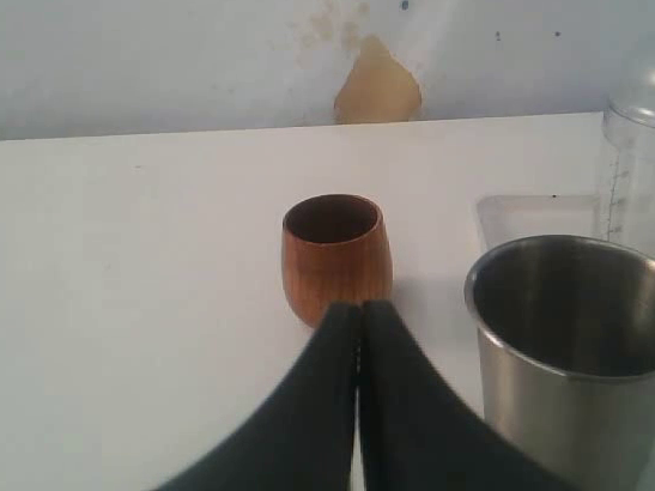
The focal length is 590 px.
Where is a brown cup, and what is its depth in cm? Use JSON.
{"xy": [335, 252], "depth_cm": 35.3}
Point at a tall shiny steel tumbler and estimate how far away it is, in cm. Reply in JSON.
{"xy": [592, 329], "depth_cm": 31.7}
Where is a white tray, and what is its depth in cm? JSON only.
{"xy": [509, 218], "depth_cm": 51.8}
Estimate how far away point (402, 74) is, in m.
0.707
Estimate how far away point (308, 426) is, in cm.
7.3
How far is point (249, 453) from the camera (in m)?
0.066
